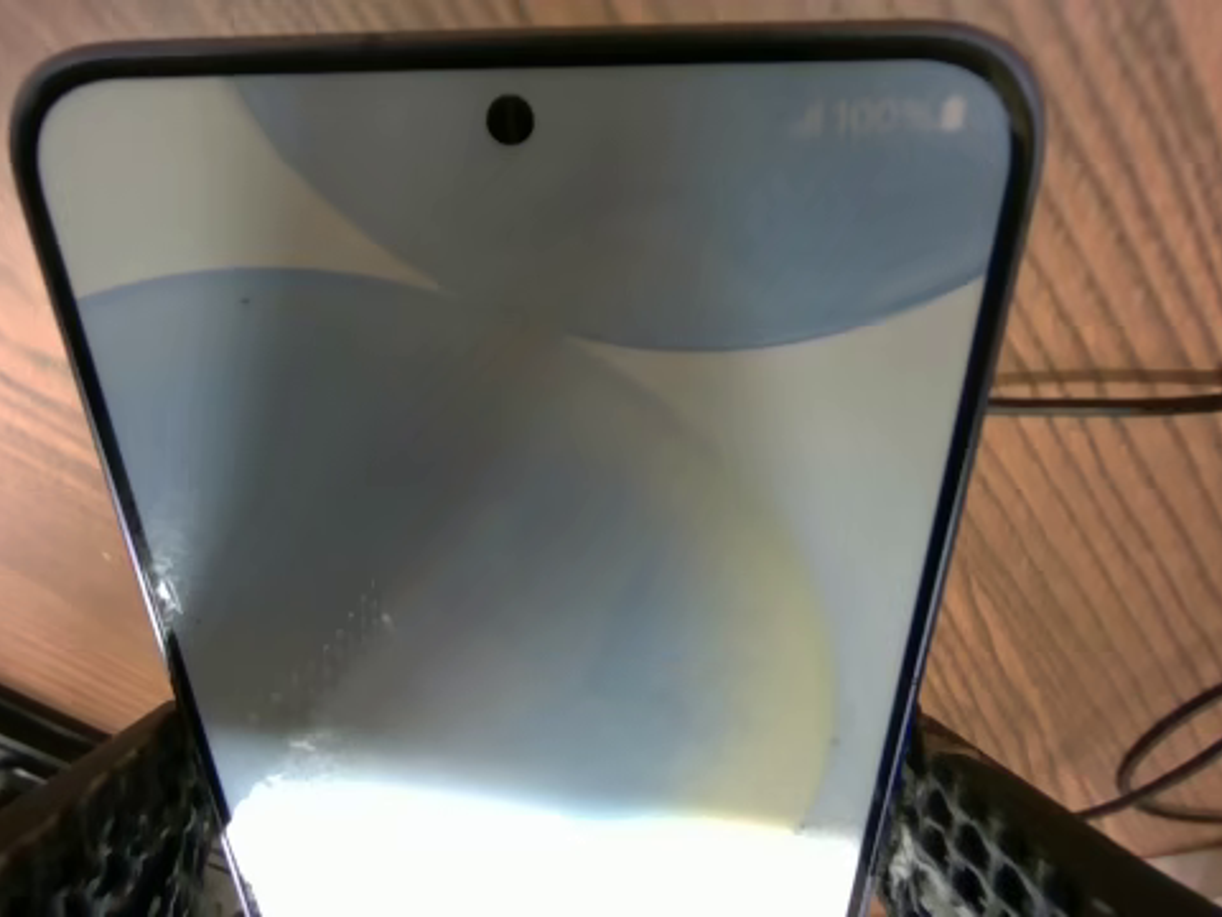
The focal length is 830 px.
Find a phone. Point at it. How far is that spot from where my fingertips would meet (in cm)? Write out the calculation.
Where the fingertips would meet: pixel (554, 753), depth ~ 9.5 cm
Phone: pixel (528, 301), depth ~ 6.5 cm
Ahead = object depth - fingertip depth = 6.5 - 9.5 = -3.0 cm
Right of the fingertips ~ -0.2 cm
Down from the fingertips ~ -4.6 cm
Straight-line distance = sqrt(ahead**2 + right**2 + down**2) = sqrt((-3.0)**2 + (-0.2)**2 + (-4.6)**2) = 5.5 cm
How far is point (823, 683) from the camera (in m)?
0.081
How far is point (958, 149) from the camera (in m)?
0.058
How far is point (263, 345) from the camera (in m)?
0.068
